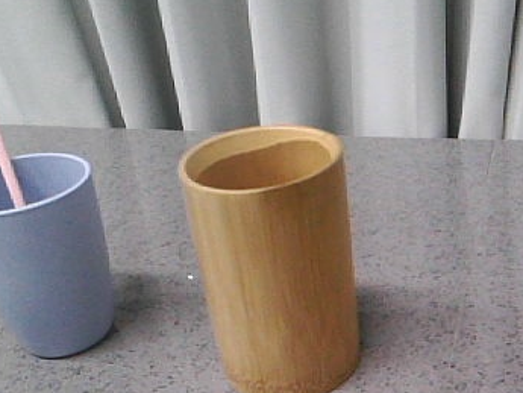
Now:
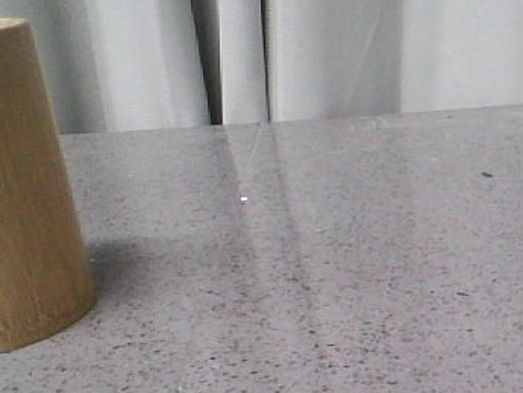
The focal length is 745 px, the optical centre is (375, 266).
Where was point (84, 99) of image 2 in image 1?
[337, 99]
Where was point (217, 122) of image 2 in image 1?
[454, 134]
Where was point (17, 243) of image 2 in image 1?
[315, 329]
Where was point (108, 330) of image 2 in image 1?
out of view
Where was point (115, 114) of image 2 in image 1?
[364, 119]
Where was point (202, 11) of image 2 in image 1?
[455, 30]
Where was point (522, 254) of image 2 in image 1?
out of view
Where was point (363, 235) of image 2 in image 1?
out of view
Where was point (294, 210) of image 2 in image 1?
out of view
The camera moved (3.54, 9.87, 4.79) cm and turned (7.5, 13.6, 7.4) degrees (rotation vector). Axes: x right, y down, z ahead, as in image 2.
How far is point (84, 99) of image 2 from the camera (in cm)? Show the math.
In image 1: (337, 99)
Lens distortion: small
With the camera's turn undone = (337, 99) rotated by (-7.5, -13.6, -7.4) degrees = (141, 212)
Disparity in y = 212 − 99 = 113 px
Pixels from centre = 212 − 266 = -54 px
Depth = (focal length × move down − pixels from centre × move ahead) / disparity = (745 × 9.87 − (-54) × 4.79) / 113 = (7353.15 − (-258.66)) / 113 = 7611.81 / 113 = 67.4 cm
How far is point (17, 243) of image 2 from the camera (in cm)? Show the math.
In image 1: (315, 329)
Lens distortion: small
With the camera's turn undone = (315, 329) rotated by (-7.5, -13.6, -7.4) degrees = (143, 454)
Disparity in y = 454 − 243 = 211 px
Pixels from centre = 454 − 266 = 188 px
Depth = (focal length × move down − pixels from centre × move ahead) / disparity = (745 × 9.87 − 188 × 4.79) / 211 = (7353.15 − 900.52) / 211 = 6452.63 / 211 = 30.6 cm
